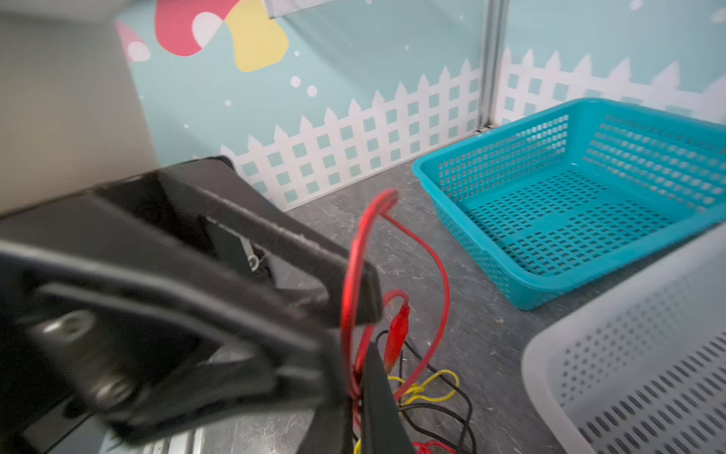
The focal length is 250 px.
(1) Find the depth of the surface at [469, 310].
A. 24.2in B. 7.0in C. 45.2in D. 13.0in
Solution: D
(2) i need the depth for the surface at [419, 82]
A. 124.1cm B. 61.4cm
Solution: B
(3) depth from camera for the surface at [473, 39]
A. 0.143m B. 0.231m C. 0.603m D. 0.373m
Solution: C
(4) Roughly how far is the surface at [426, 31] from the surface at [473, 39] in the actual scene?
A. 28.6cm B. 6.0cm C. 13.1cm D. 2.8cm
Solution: C
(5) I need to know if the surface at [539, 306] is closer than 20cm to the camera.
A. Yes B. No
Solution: B
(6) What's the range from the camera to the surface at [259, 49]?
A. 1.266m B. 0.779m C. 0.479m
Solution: C
